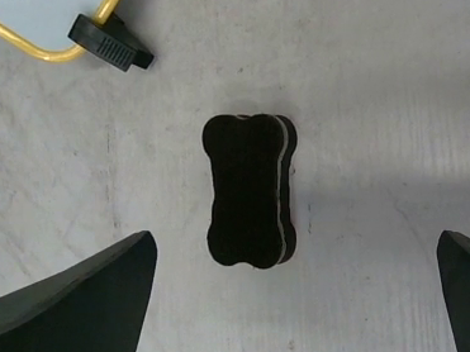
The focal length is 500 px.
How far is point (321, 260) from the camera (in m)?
0.234
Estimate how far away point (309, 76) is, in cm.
23.1
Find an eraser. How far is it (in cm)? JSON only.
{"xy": [251, 190], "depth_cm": 22.5}
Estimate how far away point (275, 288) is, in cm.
24.4
